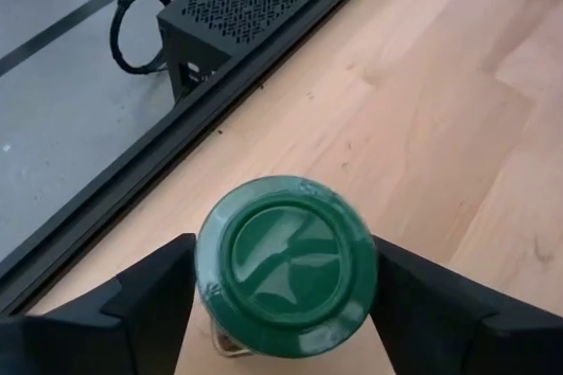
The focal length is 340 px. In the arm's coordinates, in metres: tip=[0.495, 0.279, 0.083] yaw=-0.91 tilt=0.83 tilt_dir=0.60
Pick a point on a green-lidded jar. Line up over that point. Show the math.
Green-lidded jar: pixel (286, 257)
Spot straight below the gripper: (275, 254)
Gap right in the picture ≈ -0.002 m
Gap up in the picture ≈ -0.009 m
Picture right, in the arm's axes = (cos(yaw), sin(yaw)) = (cos(-0.91), sin(-0.91)) = (0.614, -0.790)
Picture up, in the arm's axes = (-sin(yaw), cos(yaw)) = (0.790, 0.614)
Move = gap right * picture right + gap up * picture up = -0.002 * (0.614, -0.790) + (-0.009) * (0.790, 0.614) = (-0.008, -0.004) m
New position = tip + move = (0.495, 0.279) + (-0.008, -0.004) = (0.487, 0.275) m
Distance to move = sqrt((-0.008)^2 + (-0.004)^2) = 0.009 m
Lined up already (within 0.02 m)? 0.009 < 0.02, so yes
